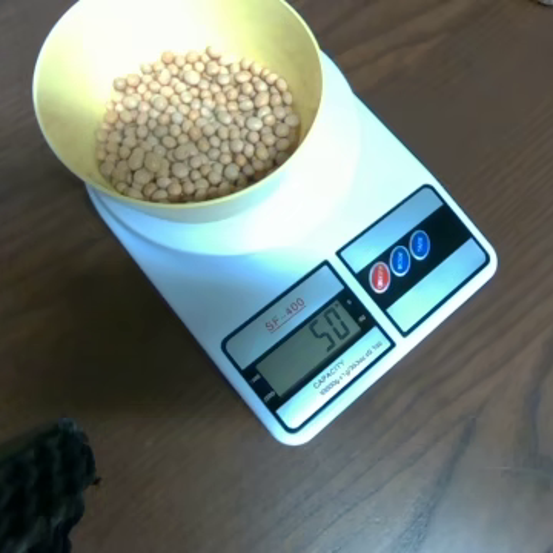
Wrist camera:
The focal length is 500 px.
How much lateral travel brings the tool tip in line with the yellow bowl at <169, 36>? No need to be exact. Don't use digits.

left by eight centimetres

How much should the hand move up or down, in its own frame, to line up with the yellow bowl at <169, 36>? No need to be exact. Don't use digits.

up by seven centimetres

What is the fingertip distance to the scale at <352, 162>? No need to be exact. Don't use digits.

nineteen centimetres

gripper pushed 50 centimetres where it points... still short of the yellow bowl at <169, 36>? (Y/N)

N

